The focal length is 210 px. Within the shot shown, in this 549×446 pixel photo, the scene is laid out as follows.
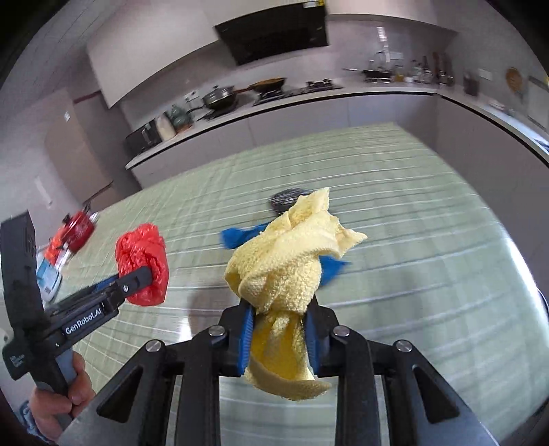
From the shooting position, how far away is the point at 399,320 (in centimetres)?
16.1

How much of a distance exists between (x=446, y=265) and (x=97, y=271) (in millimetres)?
655

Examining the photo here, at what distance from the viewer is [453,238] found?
0.194 metres

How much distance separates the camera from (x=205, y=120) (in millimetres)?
1650

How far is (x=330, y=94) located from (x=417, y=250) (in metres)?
1.529

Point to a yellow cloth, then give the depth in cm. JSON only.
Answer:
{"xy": [288, 271], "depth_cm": 9.6}

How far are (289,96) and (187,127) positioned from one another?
1.026 m

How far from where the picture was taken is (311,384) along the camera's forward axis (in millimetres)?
83

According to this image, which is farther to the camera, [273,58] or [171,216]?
[273,58]

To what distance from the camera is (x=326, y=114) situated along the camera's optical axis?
137.4 centimetres

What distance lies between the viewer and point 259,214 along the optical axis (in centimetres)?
32.7

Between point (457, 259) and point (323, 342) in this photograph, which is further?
point (457, 259)

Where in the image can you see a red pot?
(77, 228)

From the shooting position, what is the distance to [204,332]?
78 millimetres

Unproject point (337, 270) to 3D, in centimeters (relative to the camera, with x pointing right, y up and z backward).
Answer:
(6.5, -3.7, -21.6)

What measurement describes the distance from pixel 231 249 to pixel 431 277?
240 millimetres

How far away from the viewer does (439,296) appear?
159mm

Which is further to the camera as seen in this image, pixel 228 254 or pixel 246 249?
pixel 228 254

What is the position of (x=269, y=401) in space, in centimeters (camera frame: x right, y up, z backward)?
(-0.6, -14.5, -14.2)
